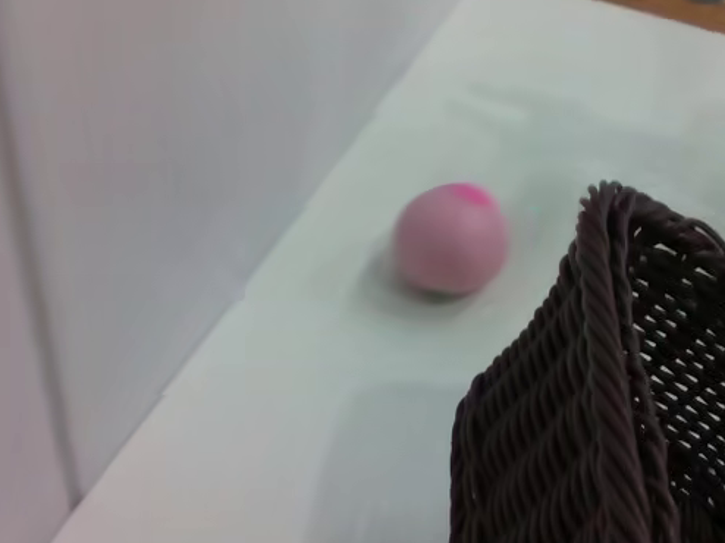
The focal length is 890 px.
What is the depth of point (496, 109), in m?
0.66
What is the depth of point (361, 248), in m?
0.54
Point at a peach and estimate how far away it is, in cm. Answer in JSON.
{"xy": [449, 239], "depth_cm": 47.8}
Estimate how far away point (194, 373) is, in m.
0.45
